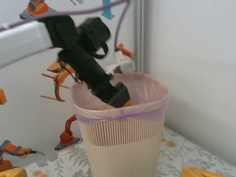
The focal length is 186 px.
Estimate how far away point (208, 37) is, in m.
0.62
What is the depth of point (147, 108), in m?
0.42
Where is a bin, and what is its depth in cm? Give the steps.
Pixel: (121, 148)
Edge pixels: (84, 142), (164, 123)
Size in pixels = sqrt((164 - 84)**2 + (142 - 123)**2) = 82 px
Real size ~ 21.4 cm
Depth = focal length * real size / size in pixels = 186 * 21.4 / 82 = 48.5 cm
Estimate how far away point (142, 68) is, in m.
0.90
